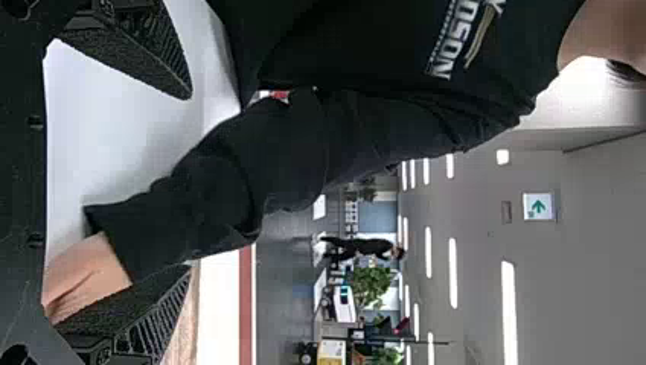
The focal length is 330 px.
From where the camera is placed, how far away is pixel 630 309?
207.6 centimetres

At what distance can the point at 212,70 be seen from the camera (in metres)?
0.513

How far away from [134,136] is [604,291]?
302.6cm

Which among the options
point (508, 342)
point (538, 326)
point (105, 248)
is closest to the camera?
point (105, 248)

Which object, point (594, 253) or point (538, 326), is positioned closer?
point (594, 253)

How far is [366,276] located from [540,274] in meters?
5.261

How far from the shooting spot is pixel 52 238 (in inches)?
9.92

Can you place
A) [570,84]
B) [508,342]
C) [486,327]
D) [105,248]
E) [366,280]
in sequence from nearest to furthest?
[105,248] < [570,84] < [508,342] < [486,327] < [366,280]

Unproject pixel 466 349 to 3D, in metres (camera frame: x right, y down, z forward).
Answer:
(2.365, 2.768, 5.380)

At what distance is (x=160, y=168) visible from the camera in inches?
14.93

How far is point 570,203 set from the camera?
103.93 inches

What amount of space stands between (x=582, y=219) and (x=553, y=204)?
311 mm

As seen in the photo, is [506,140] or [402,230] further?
[402,230]

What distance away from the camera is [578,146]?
2.430 m

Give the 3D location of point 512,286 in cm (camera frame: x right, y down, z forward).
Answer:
(213.9, 119.4, 369.4)

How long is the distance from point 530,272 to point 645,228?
1.490 meters

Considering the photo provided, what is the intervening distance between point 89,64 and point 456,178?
6.270 m

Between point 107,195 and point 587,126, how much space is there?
2431mm

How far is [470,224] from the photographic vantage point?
17.268ft

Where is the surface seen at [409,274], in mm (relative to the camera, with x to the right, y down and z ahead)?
(2158, 2351, 8275)

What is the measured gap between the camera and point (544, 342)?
3040 millimetres

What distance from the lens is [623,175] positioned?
82.87 inches

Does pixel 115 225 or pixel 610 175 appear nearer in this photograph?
pixel 115 225
